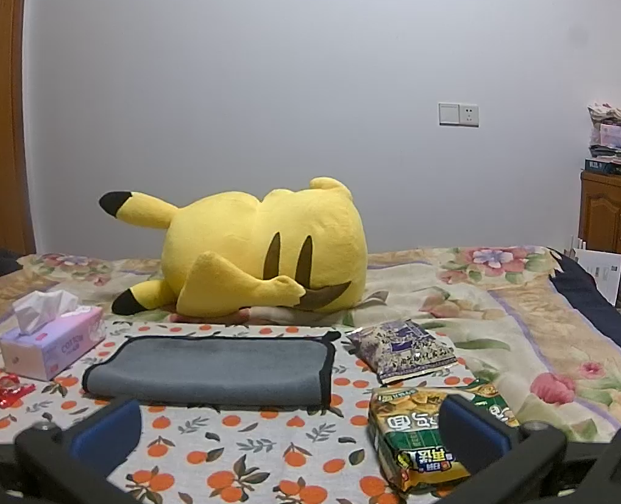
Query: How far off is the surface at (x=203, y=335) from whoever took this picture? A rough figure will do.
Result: It's 67 cm away.
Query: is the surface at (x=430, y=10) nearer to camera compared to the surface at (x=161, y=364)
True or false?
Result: False.
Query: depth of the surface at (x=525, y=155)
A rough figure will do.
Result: The camera is 178 cm from the surface at (x=525, y=155).
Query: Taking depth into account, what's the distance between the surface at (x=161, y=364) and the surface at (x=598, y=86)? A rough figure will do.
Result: Around 210 cm, point to point.
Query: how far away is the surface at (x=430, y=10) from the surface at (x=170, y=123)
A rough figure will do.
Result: It comes to 121 cm.
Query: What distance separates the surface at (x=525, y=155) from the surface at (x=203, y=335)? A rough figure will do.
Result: Just about 165 cm.
